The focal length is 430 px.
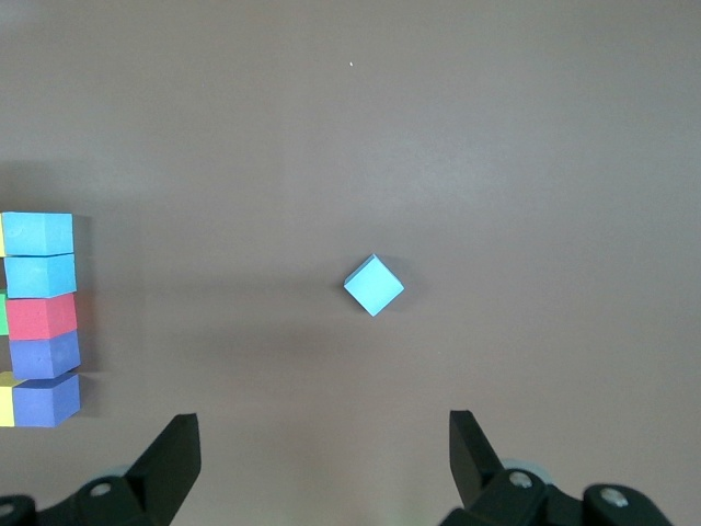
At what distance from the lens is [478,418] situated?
672 millimetres

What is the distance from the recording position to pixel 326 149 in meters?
0.62

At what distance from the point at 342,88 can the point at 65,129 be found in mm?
422

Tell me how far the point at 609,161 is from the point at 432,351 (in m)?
0.38

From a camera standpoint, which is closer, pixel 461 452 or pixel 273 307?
pixel 461 452

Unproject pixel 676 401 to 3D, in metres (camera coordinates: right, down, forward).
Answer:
(0.507, 0.215, 0.659)

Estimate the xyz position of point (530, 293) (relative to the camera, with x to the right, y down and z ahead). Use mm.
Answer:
(270, 43, 644)

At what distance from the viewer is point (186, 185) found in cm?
63.8

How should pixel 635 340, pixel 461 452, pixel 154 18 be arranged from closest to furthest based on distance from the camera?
1. pixel 461 452
2. pixel 154 18
3. pixel 635 340

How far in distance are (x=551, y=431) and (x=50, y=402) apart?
0.77 metres

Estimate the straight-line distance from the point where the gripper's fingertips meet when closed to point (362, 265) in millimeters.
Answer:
485

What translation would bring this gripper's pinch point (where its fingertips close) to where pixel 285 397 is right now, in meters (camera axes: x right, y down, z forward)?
(-0.098, 0.152, 0.513)

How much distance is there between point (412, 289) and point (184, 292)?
13.91 inches

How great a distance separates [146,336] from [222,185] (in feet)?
0.89

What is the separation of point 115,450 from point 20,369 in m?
0.20

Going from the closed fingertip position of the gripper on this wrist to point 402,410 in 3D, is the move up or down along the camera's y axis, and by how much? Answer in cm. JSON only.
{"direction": "down", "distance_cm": 17.2}

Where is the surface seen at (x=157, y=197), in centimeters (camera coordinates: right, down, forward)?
(-29.8, -10.2, 64.2)

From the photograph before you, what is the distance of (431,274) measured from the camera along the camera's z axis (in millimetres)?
644

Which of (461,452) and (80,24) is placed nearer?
(461,452)

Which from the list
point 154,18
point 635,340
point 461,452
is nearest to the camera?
point 461,452

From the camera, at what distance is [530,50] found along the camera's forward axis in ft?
1.97

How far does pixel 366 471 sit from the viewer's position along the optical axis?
27.14 inches

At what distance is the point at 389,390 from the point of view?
0.67m

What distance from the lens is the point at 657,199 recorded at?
0.62 metres

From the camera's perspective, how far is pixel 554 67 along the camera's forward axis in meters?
0.60

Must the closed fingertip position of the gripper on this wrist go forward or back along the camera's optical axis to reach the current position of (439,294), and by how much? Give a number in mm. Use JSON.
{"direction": "forward", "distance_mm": 484}

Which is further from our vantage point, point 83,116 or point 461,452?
point 83,116
